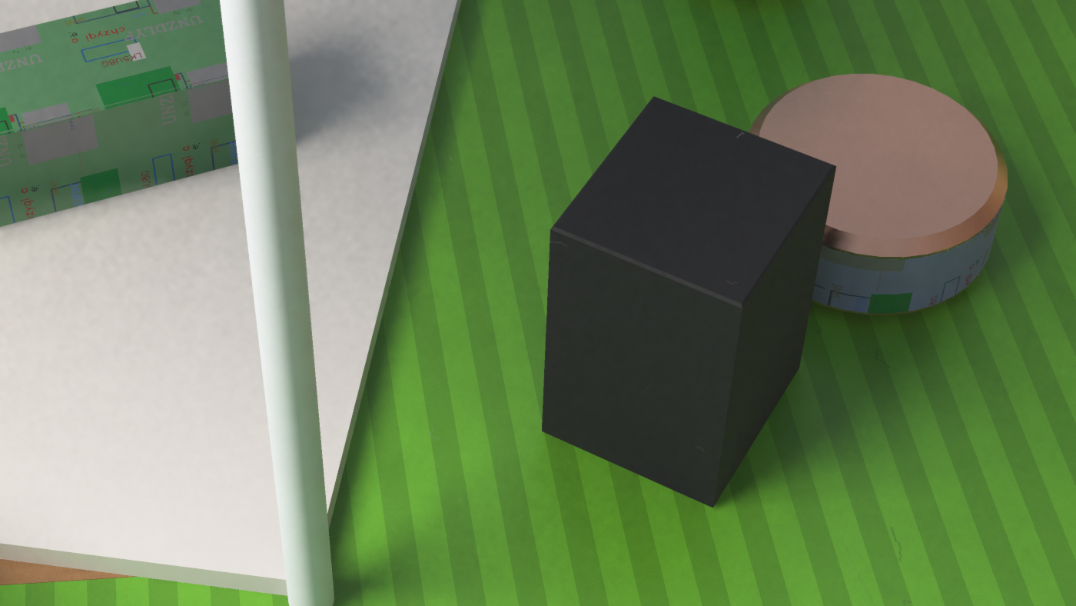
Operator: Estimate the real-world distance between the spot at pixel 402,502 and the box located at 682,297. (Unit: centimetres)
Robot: 11.4
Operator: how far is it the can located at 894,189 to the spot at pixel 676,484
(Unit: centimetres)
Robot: 12.2
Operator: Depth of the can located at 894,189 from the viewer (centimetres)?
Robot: 65.1
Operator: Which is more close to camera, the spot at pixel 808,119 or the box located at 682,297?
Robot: box located at 682,297
